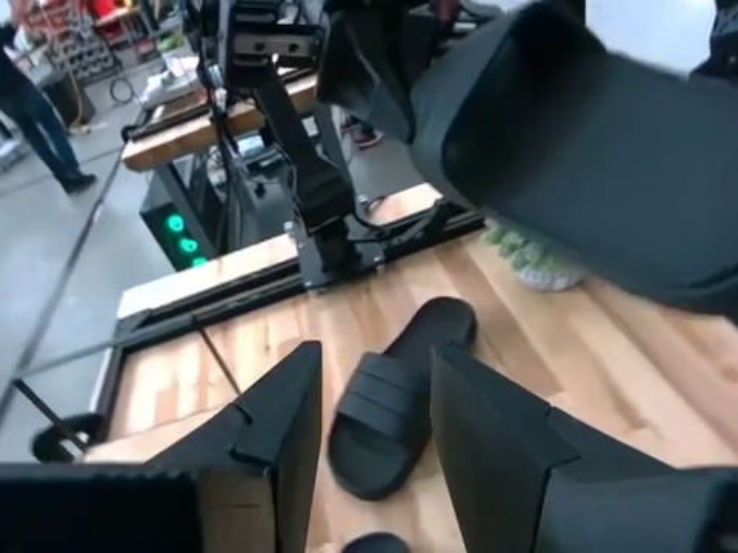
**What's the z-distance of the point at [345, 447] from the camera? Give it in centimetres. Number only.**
51

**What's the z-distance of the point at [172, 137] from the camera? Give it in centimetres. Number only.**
164

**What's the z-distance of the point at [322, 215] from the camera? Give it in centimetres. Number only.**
70

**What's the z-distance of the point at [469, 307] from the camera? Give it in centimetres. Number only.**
61

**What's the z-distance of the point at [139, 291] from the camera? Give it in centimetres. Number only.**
89

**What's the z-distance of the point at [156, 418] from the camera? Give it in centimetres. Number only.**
64

